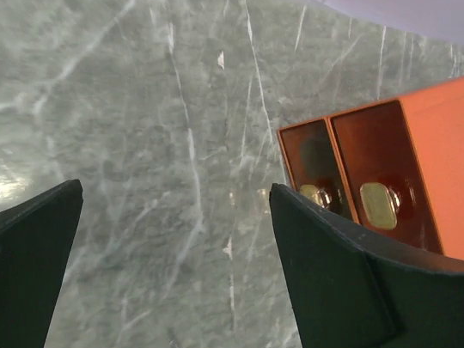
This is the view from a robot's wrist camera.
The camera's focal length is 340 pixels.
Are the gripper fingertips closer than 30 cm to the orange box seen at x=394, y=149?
yes
